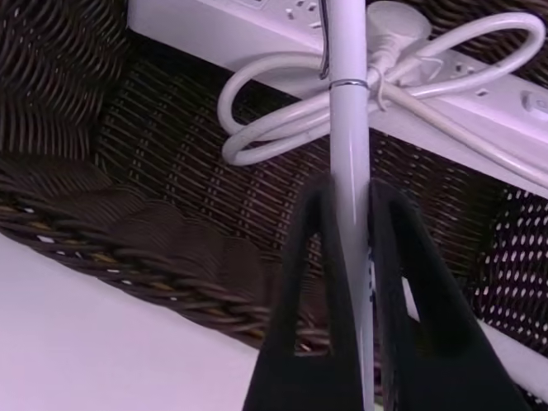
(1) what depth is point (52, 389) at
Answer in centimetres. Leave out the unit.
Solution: 27.1
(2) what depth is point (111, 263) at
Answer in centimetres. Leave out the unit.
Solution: 19.1
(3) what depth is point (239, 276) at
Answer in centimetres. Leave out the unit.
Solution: 23.4
